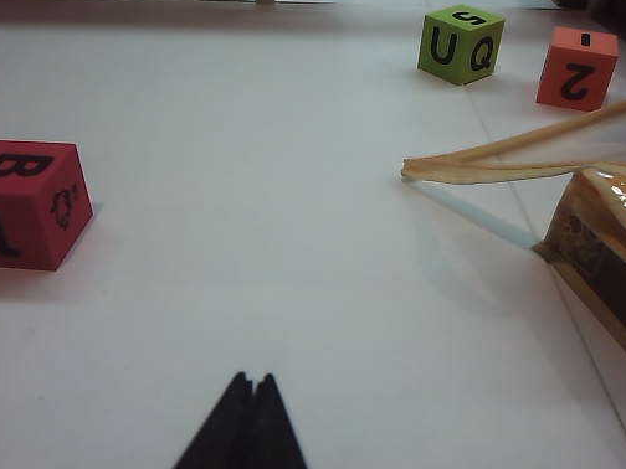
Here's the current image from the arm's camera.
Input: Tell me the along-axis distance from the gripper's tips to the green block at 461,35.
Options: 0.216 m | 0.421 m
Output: 0.421 m
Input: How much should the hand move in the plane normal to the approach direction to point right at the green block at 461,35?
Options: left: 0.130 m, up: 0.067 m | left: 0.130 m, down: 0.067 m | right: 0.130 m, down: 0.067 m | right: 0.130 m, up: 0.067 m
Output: right: 0.130 m, down: 0.067 m
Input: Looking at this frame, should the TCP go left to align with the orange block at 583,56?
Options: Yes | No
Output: No
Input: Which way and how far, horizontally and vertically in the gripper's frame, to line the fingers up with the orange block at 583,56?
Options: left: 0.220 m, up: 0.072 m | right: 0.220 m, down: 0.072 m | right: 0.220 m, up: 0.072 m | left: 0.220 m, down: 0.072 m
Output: right: 0.220 m, down: 0.072 m
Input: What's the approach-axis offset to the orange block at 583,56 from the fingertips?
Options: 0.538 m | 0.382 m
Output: 0.382 m
